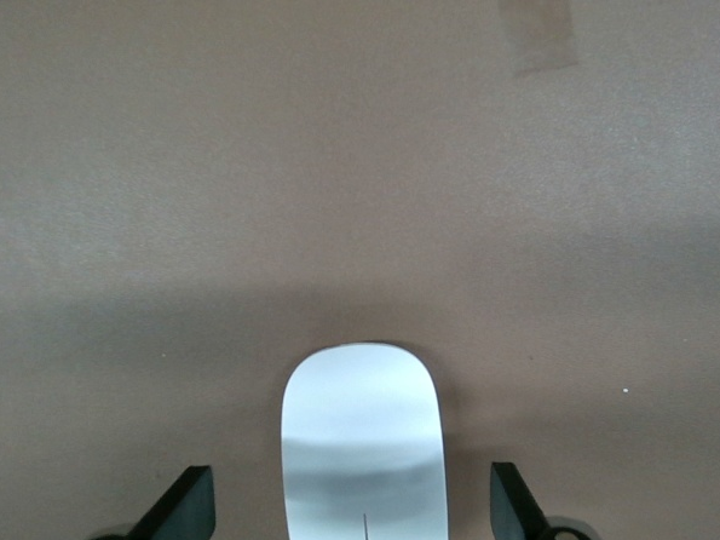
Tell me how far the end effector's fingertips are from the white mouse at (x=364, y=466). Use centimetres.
0.7cm
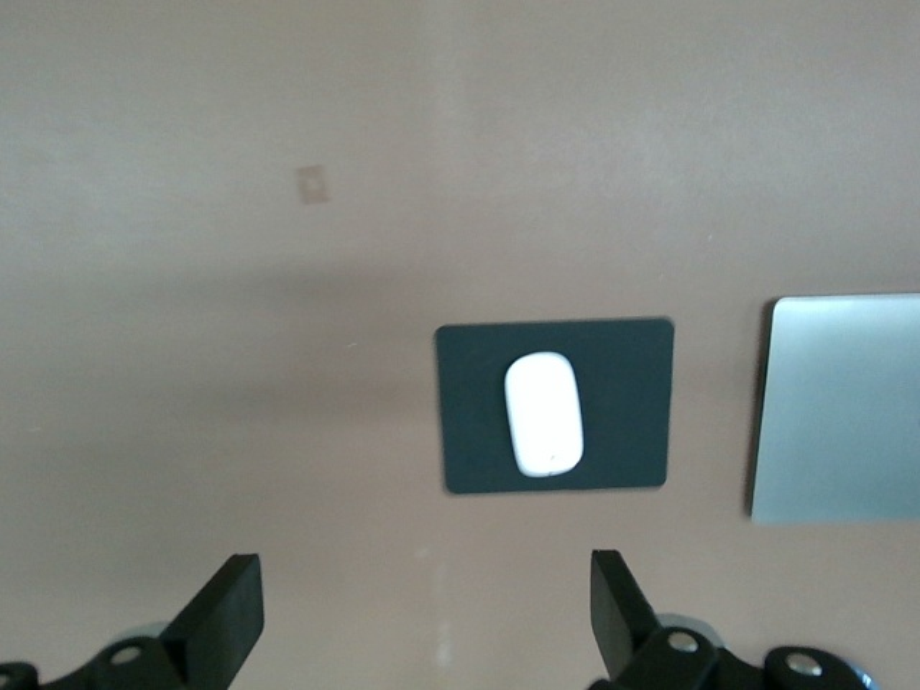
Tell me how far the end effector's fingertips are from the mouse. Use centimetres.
34.0cm
